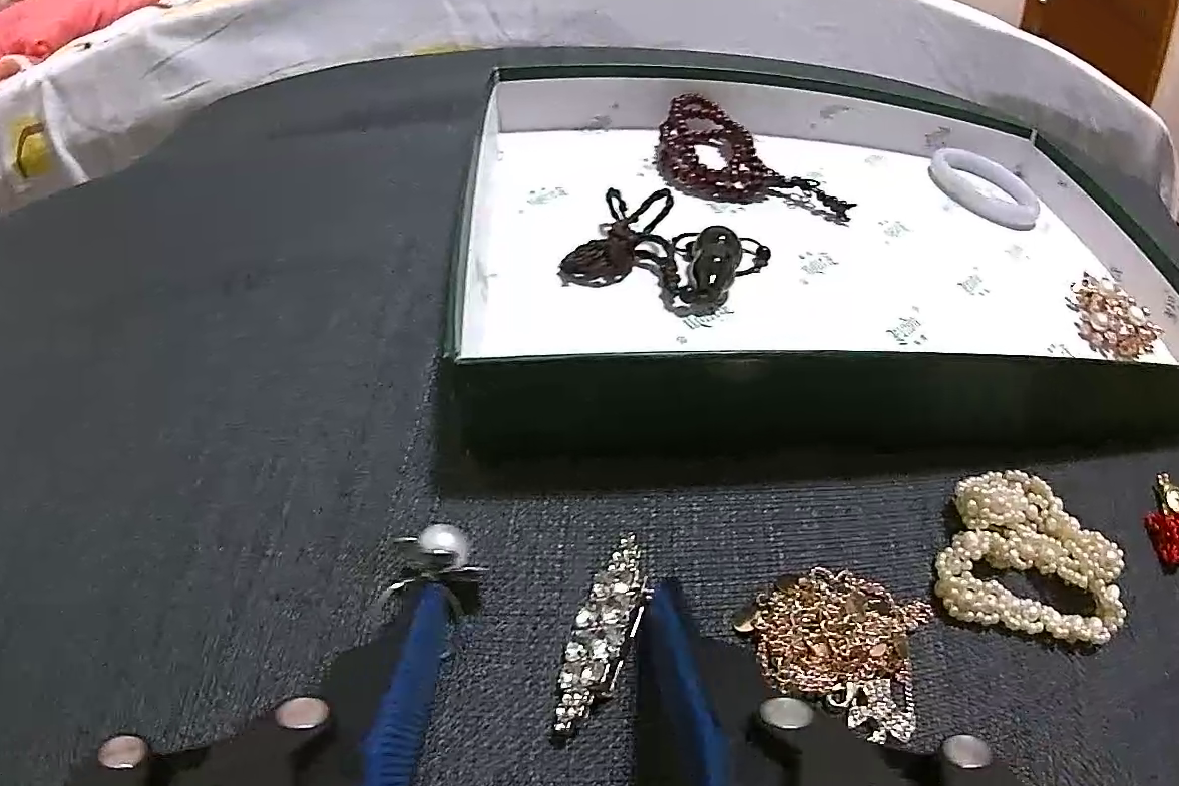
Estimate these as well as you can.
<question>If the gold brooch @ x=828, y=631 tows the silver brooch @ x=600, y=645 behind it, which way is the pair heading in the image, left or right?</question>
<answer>Right</answer>
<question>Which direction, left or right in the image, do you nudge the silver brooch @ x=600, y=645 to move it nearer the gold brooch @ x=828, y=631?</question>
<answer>Right</answer>
